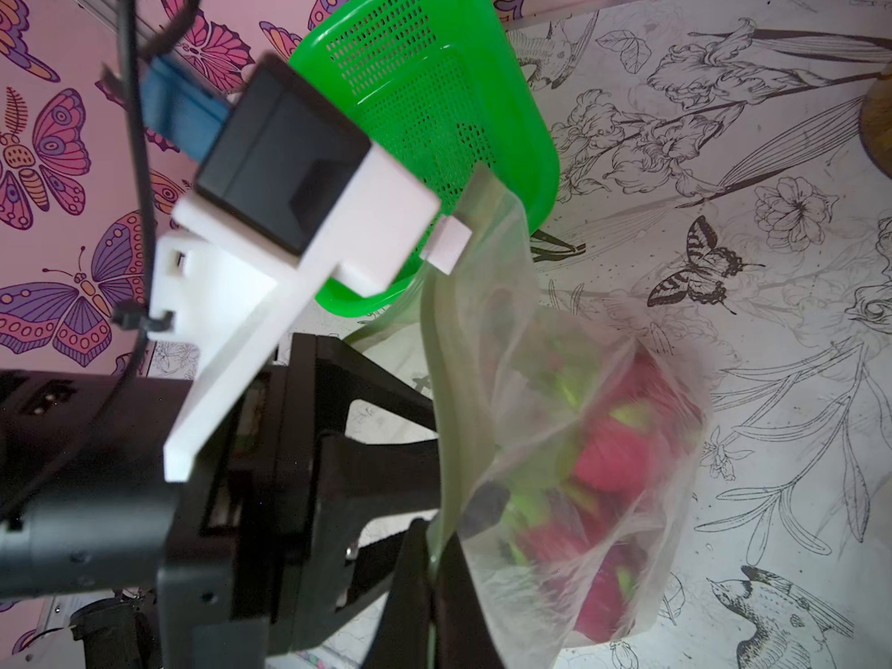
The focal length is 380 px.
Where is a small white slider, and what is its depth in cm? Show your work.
Position in the image: (447, 249)
Endpoints: (433, 267), (460, 221)
Apparent span = sqrt((460 - 433)**2 + (267 - 221)**2) = 53 px
Actual span ~ 1.6 cm
Depth = focal length * actual span / apparent span = 380 * 1.6 / 53 = 11.5 cm
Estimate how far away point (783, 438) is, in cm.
29.8
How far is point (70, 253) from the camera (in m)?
0.59
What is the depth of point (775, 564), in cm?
28.5
